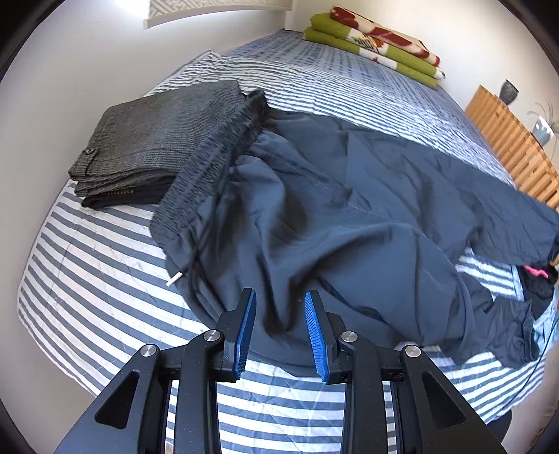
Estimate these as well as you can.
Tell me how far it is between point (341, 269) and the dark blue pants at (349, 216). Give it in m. 0.082m
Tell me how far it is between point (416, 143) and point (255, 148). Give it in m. 0.397m
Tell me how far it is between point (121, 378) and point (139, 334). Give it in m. 0.183m
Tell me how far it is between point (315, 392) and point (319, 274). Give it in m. 0.129m
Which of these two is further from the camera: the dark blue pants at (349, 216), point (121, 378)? the dark blue pants at (349, 216)
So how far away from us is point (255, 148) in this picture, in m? 0.266m
